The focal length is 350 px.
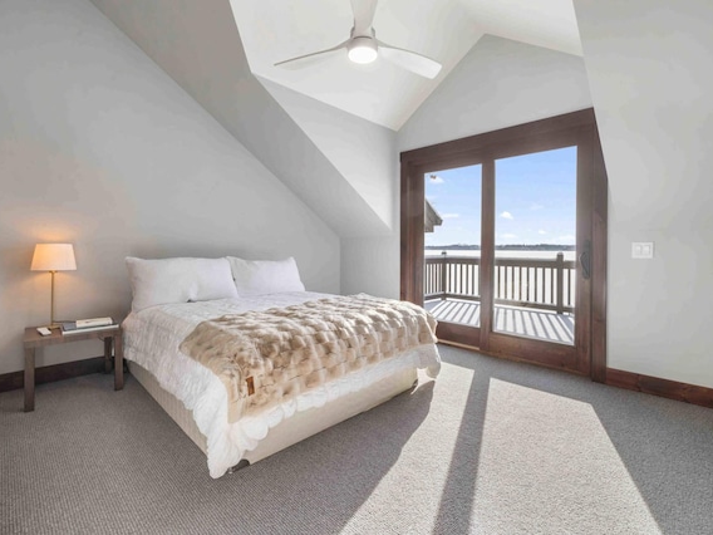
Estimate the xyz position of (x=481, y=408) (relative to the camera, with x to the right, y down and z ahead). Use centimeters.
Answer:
(85, 96, 239)

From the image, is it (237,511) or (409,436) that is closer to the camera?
(237,511)

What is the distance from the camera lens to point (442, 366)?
128 inches

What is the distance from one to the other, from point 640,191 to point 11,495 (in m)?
3.91

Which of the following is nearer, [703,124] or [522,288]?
[703,124]

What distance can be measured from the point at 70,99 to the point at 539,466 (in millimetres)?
4221

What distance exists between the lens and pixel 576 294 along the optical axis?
3.05m

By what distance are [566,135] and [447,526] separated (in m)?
3.10

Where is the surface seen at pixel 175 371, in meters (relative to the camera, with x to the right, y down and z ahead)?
(-1.04, 0.60, 2.03)

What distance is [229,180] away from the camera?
3904 millimetres

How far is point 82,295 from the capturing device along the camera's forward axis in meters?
3.01

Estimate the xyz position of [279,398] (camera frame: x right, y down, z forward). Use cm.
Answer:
(-38, 65, 174)

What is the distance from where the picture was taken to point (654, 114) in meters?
2.03

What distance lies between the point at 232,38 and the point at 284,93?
1.96 feet

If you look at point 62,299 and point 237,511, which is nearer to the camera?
point 237,511

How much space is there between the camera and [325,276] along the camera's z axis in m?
4.90

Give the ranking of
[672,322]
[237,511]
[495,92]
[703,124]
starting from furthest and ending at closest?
[495,92]
[672,322]
[703,124]
[237,511]

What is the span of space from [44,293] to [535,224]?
4296 mm

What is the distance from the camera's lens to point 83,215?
9.86 feet

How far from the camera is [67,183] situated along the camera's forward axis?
2.92 m

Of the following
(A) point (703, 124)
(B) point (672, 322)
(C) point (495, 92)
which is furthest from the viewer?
(C) point (495, 92)

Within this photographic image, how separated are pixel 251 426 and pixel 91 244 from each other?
8.04 feet

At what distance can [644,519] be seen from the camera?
141 centimetres
